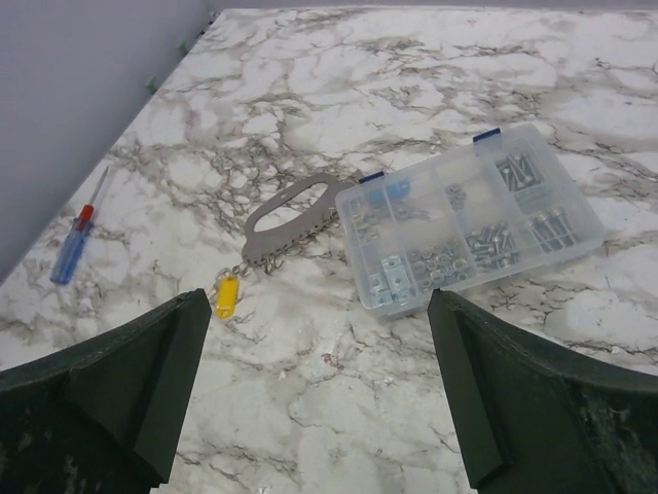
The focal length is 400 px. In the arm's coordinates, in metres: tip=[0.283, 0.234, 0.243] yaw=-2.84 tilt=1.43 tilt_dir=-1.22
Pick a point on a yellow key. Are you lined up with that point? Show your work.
Yellow key: pixel (225, 294)
Spot straight below the gripper: (411, 410)
Offset right in the picture ≈ -0.188 m
Offset up in the picture ≈ 0.130 m
Picture right, in the arm's axes = (cos(yaw), sin(yaw)) = (cos(-2.84), sin(-2.84)) = (-0.955, -0.297)
Picture up, in the arm's axes = (-sin(yaw), cos(yaw)) = (0.297, -0.955)
Move = offset right * picture right + offset up * picture up = -0.188 * (-0.955, -0.297) + 0.130 * (0.297, -0.955) = (0.218, -0.068) m
Goal = tip + move = (0.283, 0.234) + (0.218, -0.068) = (0.501, 0.166) m
Distance to move = sqrt(0.218^2 + (-0.068)^2) = 0.228 m
Lined up (within 0.02 m)? 0.228 >= 0.02, so no
